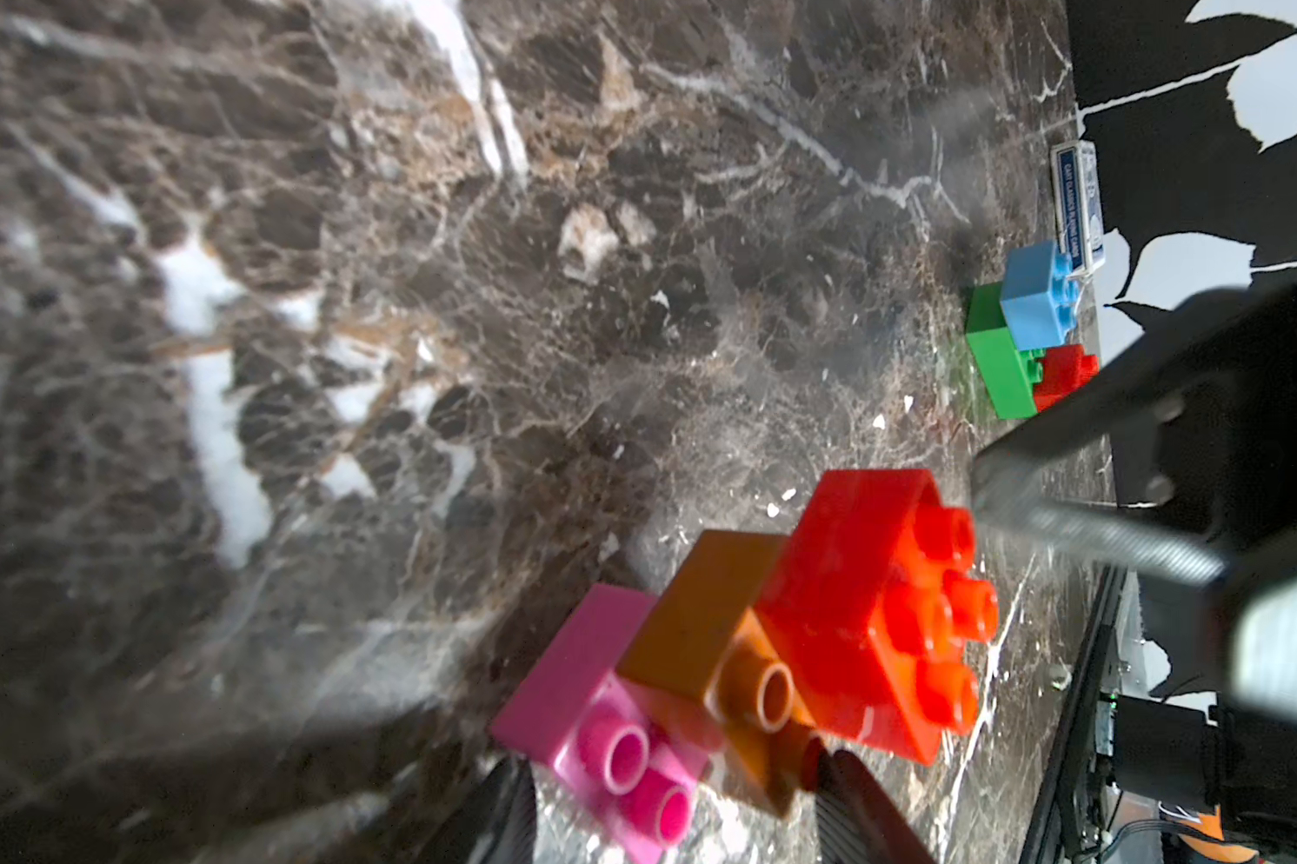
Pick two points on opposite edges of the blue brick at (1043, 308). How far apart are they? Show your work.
Real size: about 4.5 cm
Opposite edges: (1027, 247), (1053, 347)
Size in pixels = sqrt((1053 - 1027)^2 + (347 - 247)^2) = 103 px
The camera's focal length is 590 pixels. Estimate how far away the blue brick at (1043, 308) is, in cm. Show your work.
Distance = focal length * real size / size in pixels = 590 * 4.5 / 103 = 25.8 cm
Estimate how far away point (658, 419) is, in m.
0.134
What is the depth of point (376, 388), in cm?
9.0
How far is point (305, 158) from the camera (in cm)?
8.4
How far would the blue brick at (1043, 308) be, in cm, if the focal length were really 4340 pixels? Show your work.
Distance = focal length * real size / size in pixels = 4340 * 4.5 / 103 = 189.6 cm
